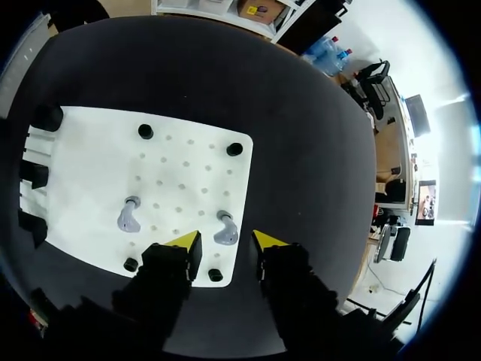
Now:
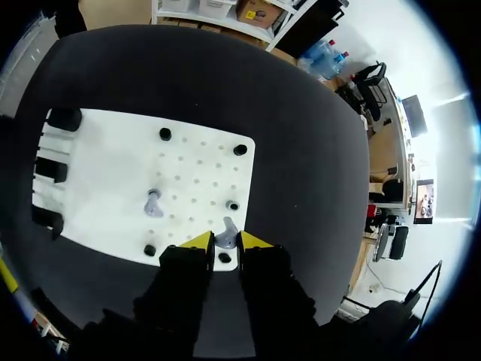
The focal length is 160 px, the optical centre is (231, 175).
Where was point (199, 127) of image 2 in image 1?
[186, 123]
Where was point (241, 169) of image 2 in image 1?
[236, 172]
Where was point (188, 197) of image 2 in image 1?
[172, 205]
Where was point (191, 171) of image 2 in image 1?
[175, 174]
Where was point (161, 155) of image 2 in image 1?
[141, 156]
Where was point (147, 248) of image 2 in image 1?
[128, 262]
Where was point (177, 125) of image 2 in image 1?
[161, 120]
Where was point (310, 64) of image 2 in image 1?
[313, 60]
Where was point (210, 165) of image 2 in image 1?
[199, 168]
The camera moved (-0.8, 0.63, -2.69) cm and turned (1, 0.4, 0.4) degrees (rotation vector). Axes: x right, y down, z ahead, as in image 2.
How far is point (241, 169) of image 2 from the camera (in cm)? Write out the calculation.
In image 1: (236, 172)
Lens distortion: small
Without the rotation = (236, 172) rotated by (-1, -0.4, -0.4) degrees = (235, 175)
Shift in x = 235 − 241 = -6 px, too small to triangulate
Estimated depth ≈ 17.3 cm
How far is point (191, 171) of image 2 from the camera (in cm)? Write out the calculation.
In image 1: (175, 174)
Lens distortion: small
Without the rotation = (175, 174) rotated by (-1, -0.4, -0.4) degrees = (174, 177)
Shift in x = 174 − 191 = -17 px
Pixels from centre = 174 − 231 = -57 px
Depth = (focal length × move right − pixels from centre × move ahead) / shift = (160 × (-0.8) − (-57) × (-2.69)) / (-17) = (-128 − 153.33) / (-17) = -281.33 / (-17) = 16.5 cm
